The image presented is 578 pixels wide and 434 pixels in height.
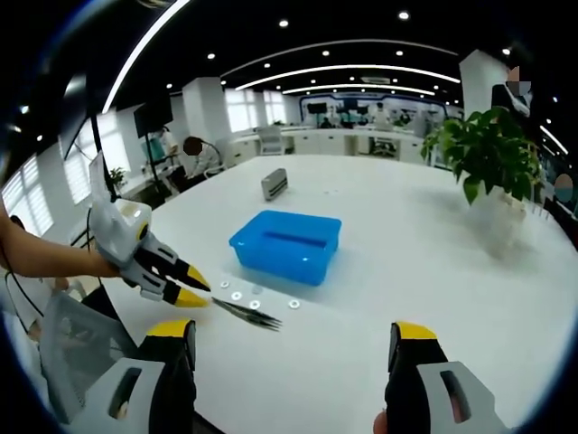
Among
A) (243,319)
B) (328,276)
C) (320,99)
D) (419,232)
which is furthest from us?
(320,99)

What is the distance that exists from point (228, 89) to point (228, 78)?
46.9 centimetres

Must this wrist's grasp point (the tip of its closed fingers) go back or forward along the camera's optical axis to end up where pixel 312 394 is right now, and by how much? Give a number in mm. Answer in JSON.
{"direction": "forward", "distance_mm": 22}

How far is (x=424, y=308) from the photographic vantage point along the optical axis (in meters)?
0.209

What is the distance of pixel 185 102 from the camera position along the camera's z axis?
3.125 metres

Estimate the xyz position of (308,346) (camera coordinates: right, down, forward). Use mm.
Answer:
(20, 139, 200)

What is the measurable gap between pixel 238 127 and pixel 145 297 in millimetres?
5759

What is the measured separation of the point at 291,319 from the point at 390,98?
242.34 inches

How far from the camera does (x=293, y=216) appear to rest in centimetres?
36.9

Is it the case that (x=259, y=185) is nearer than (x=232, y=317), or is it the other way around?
(x=232, y=317)

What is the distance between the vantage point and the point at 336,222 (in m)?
0.332

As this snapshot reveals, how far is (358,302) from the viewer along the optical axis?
0.801 ft

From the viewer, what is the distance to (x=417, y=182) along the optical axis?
0.602 meters

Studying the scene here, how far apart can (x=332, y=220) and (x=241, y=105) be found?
5935 millimetres

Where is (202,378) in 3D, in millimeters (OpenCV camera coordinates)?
(-109, 180, 163)

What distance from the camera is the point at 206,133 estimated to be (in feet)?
11.168

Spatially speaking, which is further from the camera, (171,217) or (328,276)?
(171,217)

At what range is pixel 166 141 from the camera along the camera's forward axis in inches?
76.04

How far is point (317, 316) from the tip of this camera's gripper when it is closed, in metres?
0.126

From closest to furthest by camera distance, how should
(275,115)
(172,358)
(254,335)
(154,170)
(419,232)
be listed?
(172,358), (254,335), (419,232), (154,170), (275,115)

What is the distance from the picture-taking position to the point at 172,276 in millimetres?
234

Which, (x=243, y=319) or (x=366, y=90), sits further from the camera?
(x=366, y=90)

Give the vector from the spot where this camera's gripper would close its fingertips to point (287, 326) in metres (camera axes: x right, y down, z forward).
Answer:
(-0.009, 0.063, 0.102)

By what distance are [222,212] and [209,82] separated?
4.322 metres

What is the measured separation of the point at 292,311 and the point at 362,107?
19.070 feet

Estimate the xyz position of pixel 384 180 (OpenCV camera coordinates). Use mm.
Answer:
(345, -189, 633)

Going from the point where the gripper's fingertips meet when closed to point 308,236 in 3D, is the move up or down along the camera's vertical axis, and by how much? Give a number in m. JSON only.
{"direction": "up", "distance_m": 0.052}
